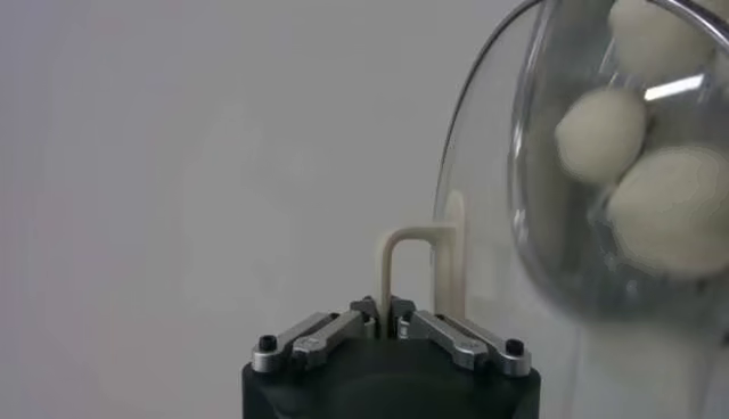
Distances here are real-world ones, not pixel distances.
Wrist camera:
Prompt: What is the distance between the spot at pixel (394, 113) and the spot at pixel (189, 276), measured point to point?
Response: 41.2cm

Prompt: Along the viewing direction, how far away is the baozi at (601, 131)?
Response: 27.4cm

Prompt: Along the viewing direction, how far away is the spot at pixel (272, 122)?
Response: 57.5cm

